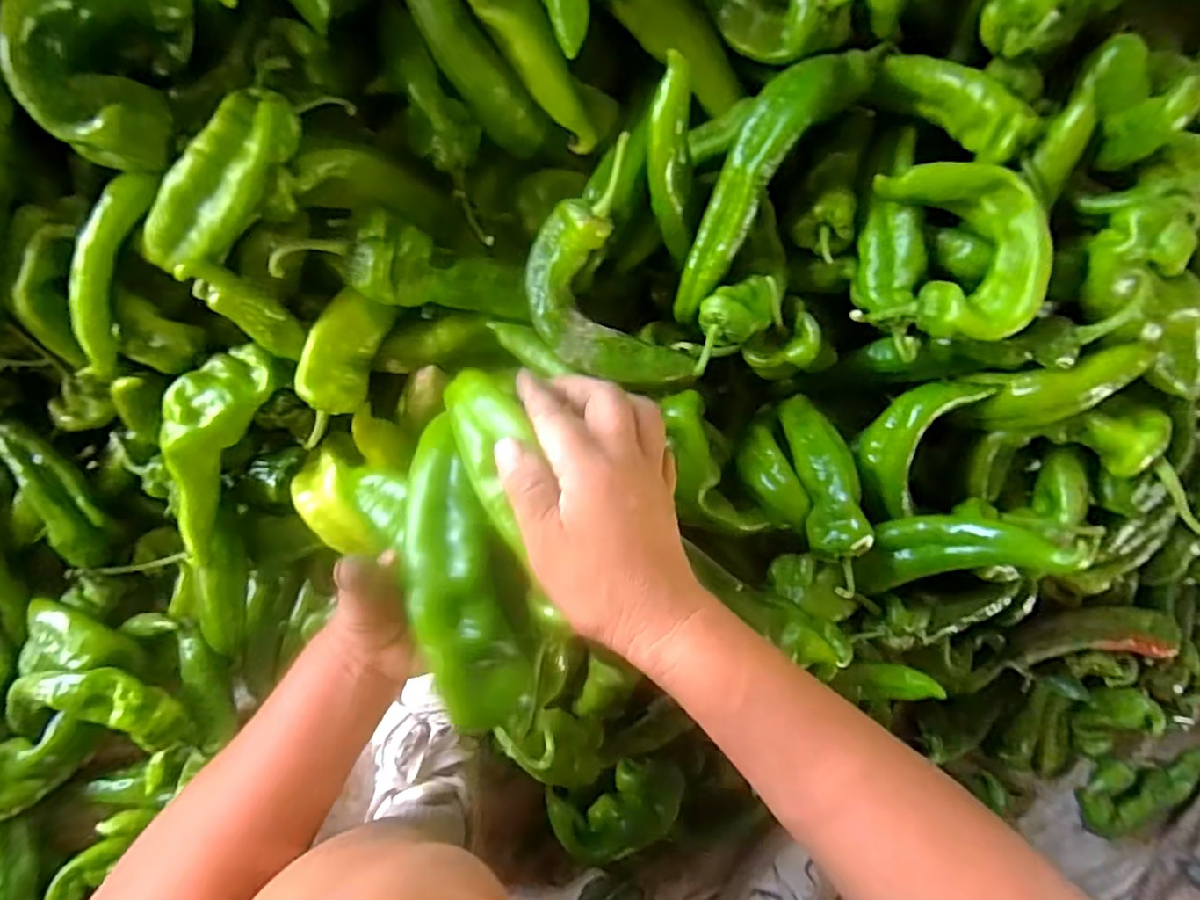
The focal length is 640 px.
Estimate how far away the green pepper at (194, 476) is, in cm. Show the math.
Edge pixels: (249, 344), (207, 644)
Actual span ≈ 22.2 cm
Apparent span = √((249 − 207)² + (644 − 344)²) = 303 px
Distance = focal length × actual span / apparent span = 640 × 22.2 / 303 = 46.9 cm
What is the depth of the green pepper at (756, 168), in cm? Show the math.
Edge pixels: (872, 52), (673, 311)
Actual span ≈ 20.8 cm
Apparent span = √((872 − 673)² + (311 − 52)²) = 327 px
Distance = focal length × actual span / apparent span = 640 × 20.8 / 327 = 40.7 cm
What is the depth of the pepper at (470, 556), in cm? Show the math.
Edge pixels: (419, 437), (512, 715)
Actual span ≈ 15.0 cm
Apparent span = √((512 − 419)² + (715 − 437)²) = 293 px
Distance = focal length × actual span / apparent span = 640 × 15.0 / 293 = 32.8 cm
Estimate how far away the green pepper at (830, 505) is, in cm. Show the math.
Edge pixels: (801, 394), (852, 592)
Actual span ≈ 14.3 cm
Apparent span = √((852 − 801)² + (592 − 394)²) = 204 px
Distance = focal length × actual span / apparent span = 640 × 14.3 / 204 = 44.9 cm
